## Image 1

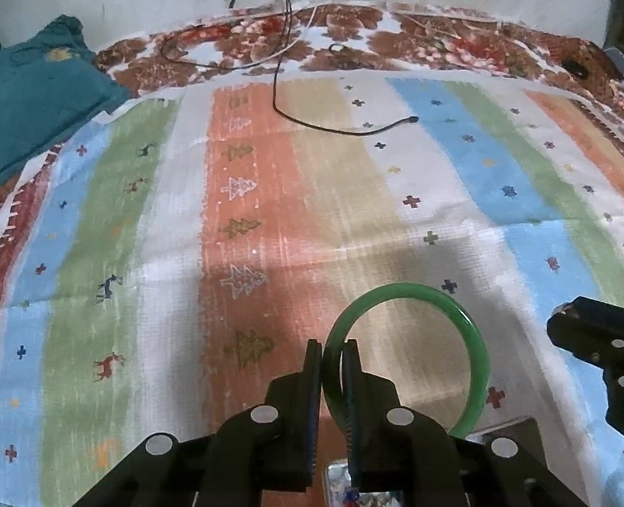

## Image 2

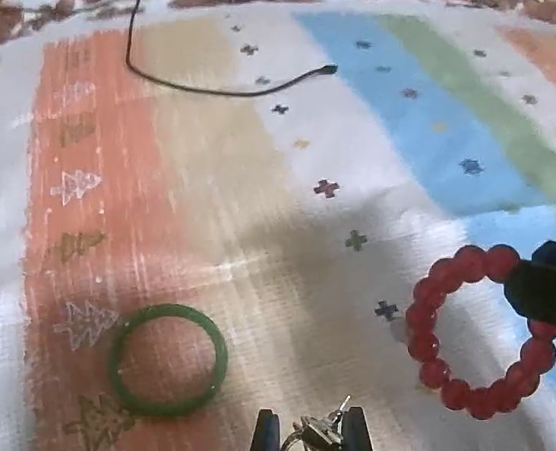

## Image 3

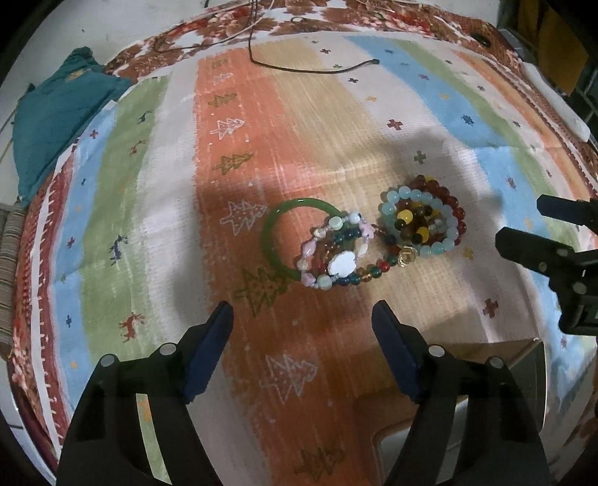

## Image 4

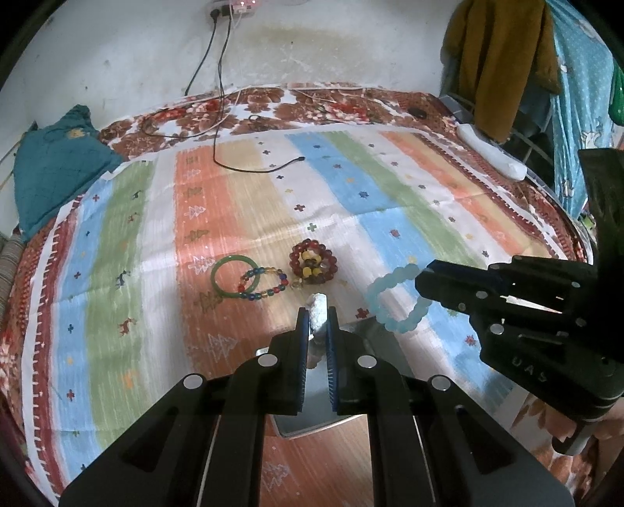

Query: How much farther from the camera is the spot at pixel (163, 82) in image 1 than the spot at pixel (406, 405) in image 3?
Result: 45.8 cm.
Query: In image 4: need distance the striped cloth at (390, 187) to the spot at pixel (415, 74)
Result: 98.3 cm.
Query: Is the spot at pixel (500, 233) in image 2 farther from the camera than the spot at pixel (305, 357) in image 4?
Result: Yes.
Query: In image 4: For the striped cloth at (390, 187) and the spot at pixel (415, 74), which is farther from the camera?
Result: The spot at pixel (415, 74).
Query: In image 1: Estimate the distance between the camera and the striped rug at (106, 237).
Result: 34.2 cm.
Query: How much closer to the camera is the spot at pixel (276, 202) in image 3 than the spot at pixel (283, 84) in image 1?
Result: 34.8 cm.
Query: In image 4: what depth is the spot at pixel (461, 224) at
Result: 48.3 cm.
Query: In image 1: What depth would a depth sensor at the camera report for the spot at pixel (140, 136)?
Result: 46.7 cm.
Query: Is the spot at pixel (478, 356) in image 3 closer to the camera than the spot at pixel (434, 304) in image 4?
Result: Yes.
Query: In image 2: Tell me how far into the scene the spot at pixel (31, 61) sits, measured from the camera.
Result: 48.0 cm.
